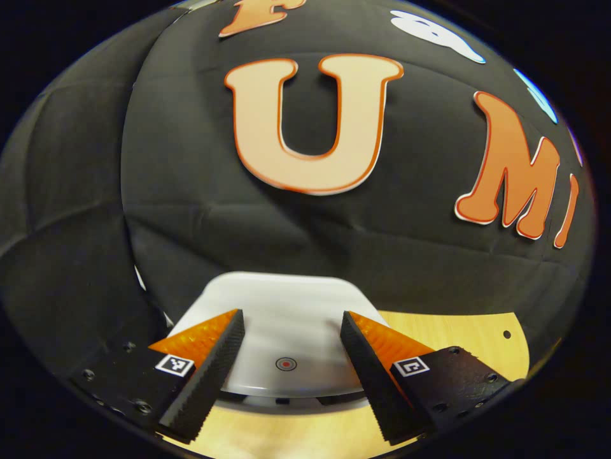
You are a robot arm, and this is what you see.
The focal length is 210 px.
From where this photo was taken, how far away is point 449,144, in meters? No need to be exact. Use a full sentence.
Point 449,144 is at a depth of 0.27 m.
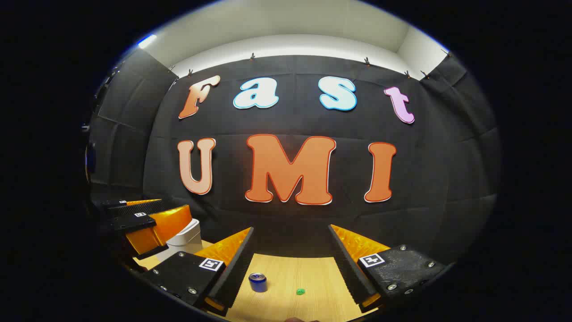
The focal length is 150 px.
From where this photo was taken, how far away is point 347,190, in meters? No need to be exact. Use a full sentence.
Point 347,190 is at a depth of 0.59 m.
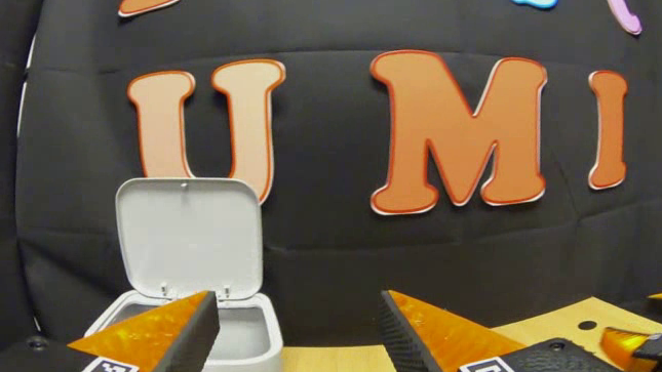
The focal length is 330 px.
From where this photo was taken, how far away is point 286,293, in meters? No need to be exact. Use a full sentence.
Point 286,293 is at a depth of 0.64 m.
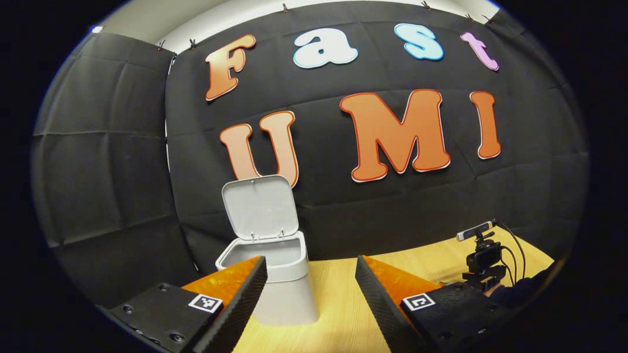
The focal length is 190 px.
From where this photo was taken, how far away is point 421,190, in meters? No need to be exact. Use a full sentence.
Point 421,190 is at a depth of 0.61 m.
